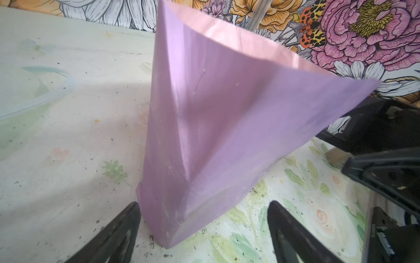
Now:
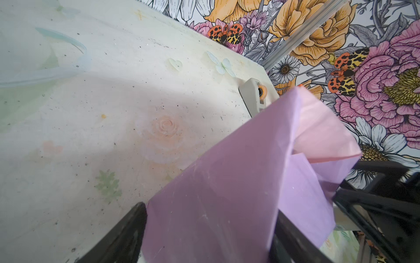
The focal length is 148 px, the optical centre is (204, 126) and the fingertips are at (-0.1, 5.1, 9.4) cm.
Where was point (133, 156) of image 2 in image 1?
[131, 145]
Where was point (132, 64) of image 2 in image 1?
[111, 75]
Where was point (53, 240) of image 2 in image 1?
[79, 217]
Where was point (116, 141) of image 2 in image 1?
[112, 137]
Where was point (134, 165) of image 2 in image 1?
[133, 152]
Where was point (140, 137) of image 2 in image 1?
[132, 130]
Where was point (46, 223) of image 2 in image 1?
[70, 206]
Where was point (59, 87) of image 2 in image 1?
[54, 107]
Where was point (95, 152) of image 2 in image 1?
[96, 149]
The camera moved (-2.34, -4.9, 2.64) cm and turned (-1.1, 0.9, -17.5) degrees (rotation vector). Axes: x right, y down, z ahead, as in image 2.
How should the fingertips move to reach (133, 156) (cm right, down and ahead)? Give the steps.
In image 1: (131, 145)
Lens distortion: small
With the camera's turn undone = (131, 145) rotated by (1.1, -0.9, 17.5) degrees = (126, 119)
Parallax in y = 119 - 156 = -37 px
Pixels from centre = 119 - 126 = -7 px
Depth = (focal length * move down - pixels from centre * move ahead) / parallax = (148 * (-4.9) - (-7) * 2.64) / (-37) = (-725.2 - (-18.48)) / (-37) = -706.72 / (-37) = 19.1 cm
Right of the camera ≈ -9.1 cm
Down from the camera ≈ 3.6 cm
From the fingertips = (right, down, depth) - fingertips = (-9.1, 3.6, 19.1) - (-0.1, 5.1, 9.4) = (-9.0, -1.5, 9.7) cm
Would the fingertips close on that exact spot? no
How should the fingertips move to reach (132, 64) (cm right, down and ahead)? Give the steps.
In image 1: (111, 75)
Lens distortion: small, but non-square pixels can throw off triangulation
Estimated depth ≈ 26.2 cm
Right of the camera ≈ -12.9 cm
Down from the camera ≈ -10.2 cm
From the fingertips = (right, down, depth) - fingertips = (-12.9, -10.2, 26.2) - (-0.1, 5.1, 9.4) = (-12.8, -15.3, 16.8) cm
Would the fingertips close on that exact spot? no
